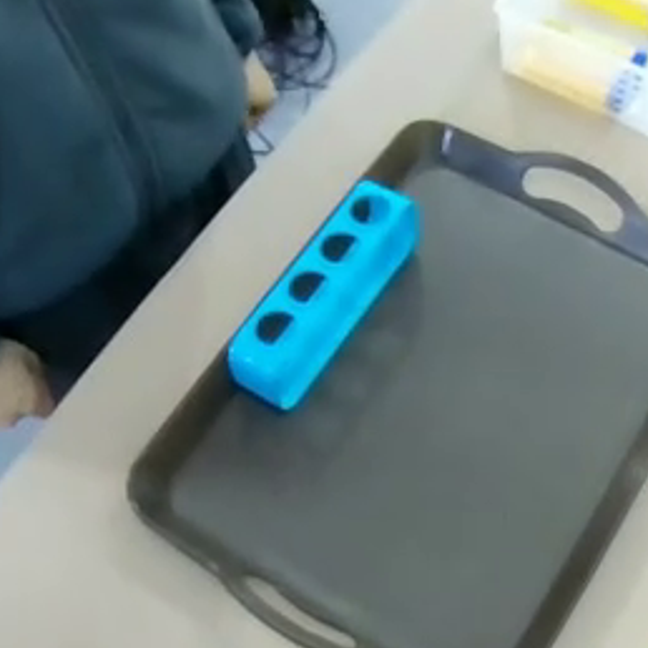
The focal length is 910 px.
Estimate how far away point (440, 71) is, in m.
0.746
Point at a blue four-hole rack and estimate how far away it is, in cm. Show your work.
Position in the image: (322, 292)
Edge pixels: (249, 394), (401, 191)
Size in the image = √((401 - 249)² + (394 - 191)²) = 254 px
True size ≈ 18.0 cm
Distance from the camera = focal length · true size / size in the image = 910 · 18.0 / 254 = 64.5 cm
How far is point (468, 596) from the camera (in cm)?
56.2
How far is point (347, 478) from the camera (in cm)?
60.2
